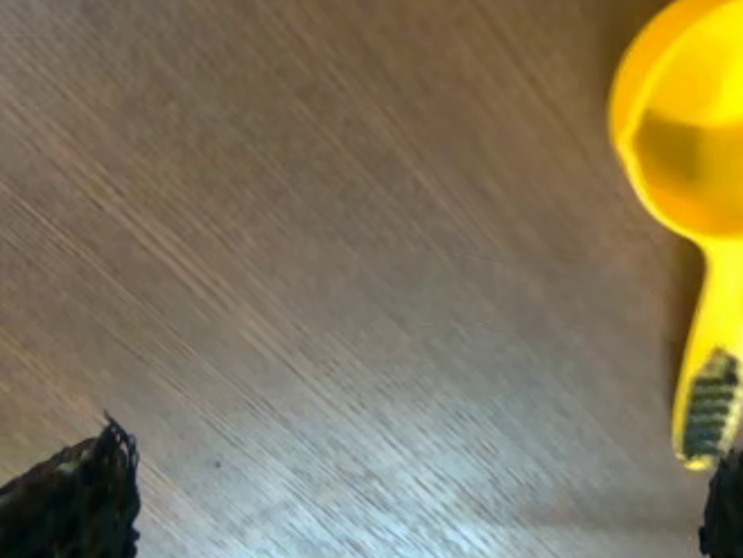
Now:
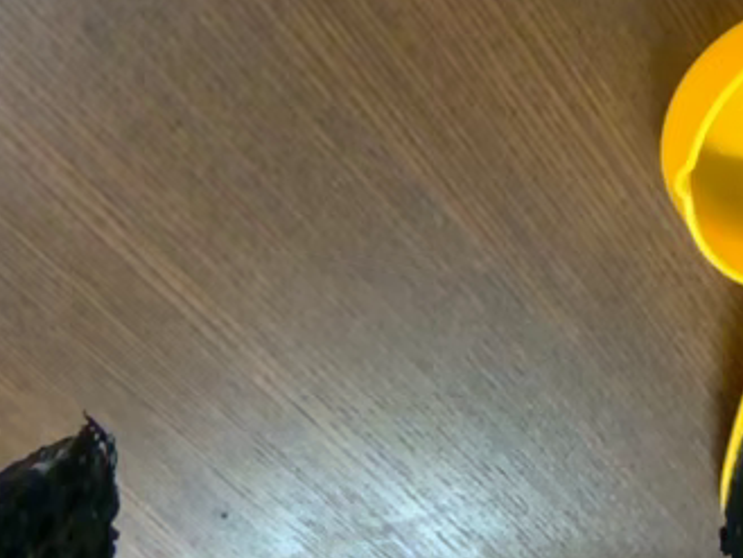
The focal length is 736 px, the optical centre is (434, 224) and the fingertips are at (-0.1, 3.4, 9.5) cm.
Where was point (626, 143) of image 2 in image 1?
[579, 111]
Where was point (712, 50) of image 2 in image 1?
[651, 24]
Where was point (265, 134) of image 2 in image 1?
[250, 106]
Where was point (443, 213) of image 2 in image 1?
[414, 178]
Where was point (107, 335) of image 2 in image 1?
[106, 295]
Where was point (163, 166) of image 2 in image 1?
[157, 137]
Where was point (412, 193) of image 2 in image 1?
[385, 160]
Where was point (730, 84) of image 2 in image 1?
[665, 54]
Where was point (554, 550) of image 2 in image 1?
[524, 492]
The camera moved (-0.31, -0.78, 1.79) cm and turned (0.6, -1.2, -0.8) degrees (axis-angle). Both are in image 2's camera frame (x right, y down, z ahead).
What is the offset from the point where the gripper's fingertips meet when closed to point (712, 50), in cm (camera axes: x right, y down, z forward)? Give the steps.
Same point in image 1: (651, 24)
Lens distortion: small
Corrected for the turn = (651, 24) rotated by (-0.6, 1.2, 0.8) degrees = (670, 34)
Parallax in x = 670 − 712 = -42 px
Pixels from centre = 670 − 434 = 236 px
Depth = (focal length × move right − pixels from centre × move ahead) ÷ parallax = (736 × (-0.31) − 236 × 1.79) ÷ (-42) = (-228.16 − 422.44) ÷ (-42) = -650.6 ÷ (-42) = 15.5 cm
Right of the camera = (x − centre x) × depth ÷ focal length = (712 − 434) × 15.5 ÷ 736 = 5.9 cm
Down from the camera = (y − centre y) × depth ÷ focal length = (50 − 224) × 15.5 ÷ 736 = -3.7 cm
Offset = (right, down, depth) − fingertips = (5.9, -3.7, 15.5) − (-0.1, 3.4, 9.5) = (6.0, -7.1, 6.0) cm
Between the fingers? no
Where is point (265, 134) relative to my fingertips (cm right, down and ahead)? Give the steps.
Same point in image 1: (250, 106)
Lens distortion: small
Corrected for the turn = (250, 106) rotated by (-0.6, 1.2, 0.8) degrees = (268, 112)
Parallax in y = 112 − 134 = -22 px
Pixels from centre = 112 − 224 = -112 px
Depth = (focal length × move down − pixels from centre × move ahead) ÷ parallax = (736 × (-0.78) − (-112) × 1.79) ÷ (-22) = (-574.08 − (-200.48)) ÷ (-22) = -373.6 ÷ (-22) = 17.0 cm
Right of the camera = (x − centre x) × depth ÷ focal length = (265 − 434) × 17.0 ÷ 736 = -3.9 cm
Down from the camera = (y − centre y) × depth ÷ focal length = (134 − 224) × 17.0 ÷ 736 = -2.1 cm
Offset = (right, down, depth) − fingertips = (-3.9, -2.1, 17.0) − (-0.1, 3.4, 9.5) = (-3.8, -5.5, 7.5) cm
Between the fingers? no
